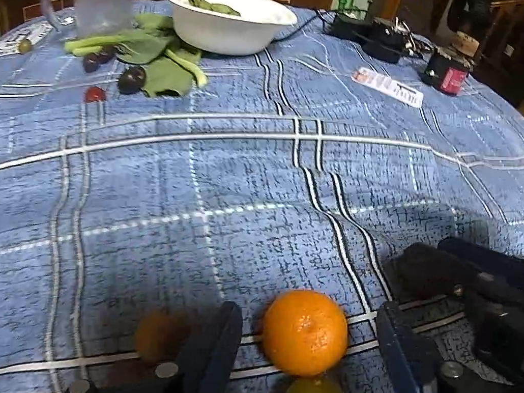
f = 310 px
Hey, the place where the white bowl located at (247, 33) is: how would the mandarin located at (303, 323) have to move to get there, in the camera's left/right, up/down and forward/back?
Left by 5.9 centimeters, up by 22.5 centimeters, forward by 14.8 centimeters.
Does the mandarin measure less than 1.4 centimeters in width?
No.
